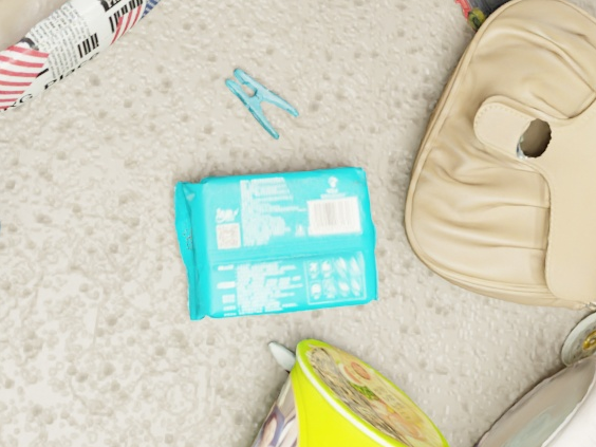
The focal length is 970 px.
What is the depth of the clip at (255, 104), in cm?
67.3
